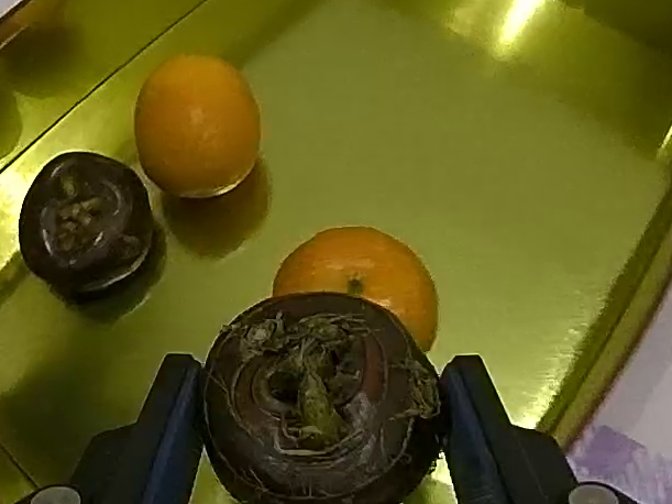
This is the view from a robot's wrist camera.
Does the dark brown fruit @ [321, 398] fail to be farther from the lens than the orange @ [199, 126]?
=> Yes.
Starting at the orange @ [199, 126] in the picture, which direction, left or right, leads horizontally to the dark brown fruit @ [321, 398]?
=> Right.
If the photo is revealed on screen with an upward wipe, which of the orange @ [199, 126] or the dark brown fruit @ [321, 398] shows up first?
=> The dark brown fruit.
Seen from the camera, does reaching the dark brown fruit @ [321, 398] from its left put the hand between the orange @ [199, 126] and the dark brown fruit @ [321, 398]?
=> Yes.
